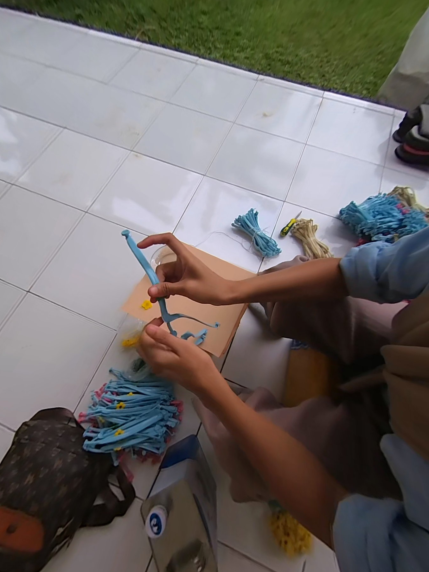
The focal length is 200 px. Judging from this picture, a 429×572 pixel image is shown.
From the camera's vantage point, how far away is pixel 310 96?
109.8 cm

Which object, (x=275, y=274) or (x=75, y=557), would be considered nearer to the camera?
(x=275, y=274)

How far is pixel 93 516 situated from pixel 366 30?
330.3cm

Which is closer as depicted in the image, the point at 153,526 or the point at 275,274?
the point at 275,274

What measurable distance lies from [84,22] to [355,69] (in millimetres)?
2079

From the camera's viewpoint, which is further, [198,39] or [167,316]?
[198,39]

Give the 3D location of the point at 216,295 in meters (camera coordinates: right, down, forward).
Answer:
(0.003, 0.014, 0.274)

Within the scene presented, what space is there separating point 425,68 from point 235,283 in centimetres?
167.3

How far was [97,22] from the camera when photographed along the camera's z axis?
1586 millimetres

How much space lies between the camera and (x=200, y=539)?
1.321ft

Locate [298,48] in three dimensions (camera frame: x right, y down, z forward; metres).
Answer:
(0.625, -1.756, 1.514)

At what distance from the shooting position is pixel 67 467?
0.51 meters

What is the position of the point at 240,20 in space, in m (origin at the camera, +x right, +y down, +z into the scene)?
(0.194, -1.942, 1.497)

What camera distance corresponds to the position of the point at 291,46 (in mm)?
1534

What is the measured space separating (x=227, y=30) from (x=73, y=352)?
7.980ft

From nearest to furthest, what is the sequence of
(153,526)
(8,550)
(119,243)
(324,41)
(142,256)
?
(142,256)
(153,526)
(8,550)
(119,243)
(324,41)

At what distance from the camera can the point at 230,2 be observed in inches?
65.44

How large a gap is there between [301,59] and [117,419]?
2530 millimetres

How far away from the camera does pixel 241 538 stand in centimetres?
57.2

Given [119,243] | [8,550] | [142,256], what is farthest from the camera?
[119,243]

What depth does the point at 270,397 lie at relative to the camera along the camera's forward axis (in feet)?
1.28

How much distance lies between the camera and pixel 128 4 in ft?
5.29

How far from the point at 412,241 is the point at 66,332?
114.1 cm
